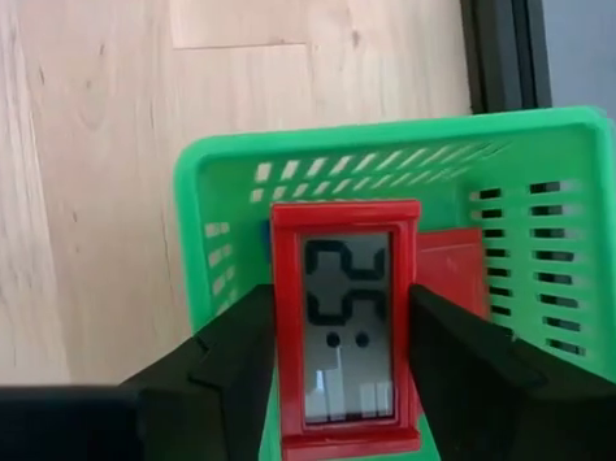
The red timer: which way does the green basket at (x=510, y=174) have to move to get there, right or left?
Left.
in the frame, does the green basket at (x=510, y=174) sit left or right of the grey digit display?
Right.
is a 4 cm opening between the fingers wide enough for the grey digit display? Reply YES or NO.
YES.
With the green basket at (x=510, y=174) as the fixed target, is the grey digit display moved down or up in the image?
Up.
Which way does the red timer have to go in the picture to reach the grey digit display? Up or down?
Down.
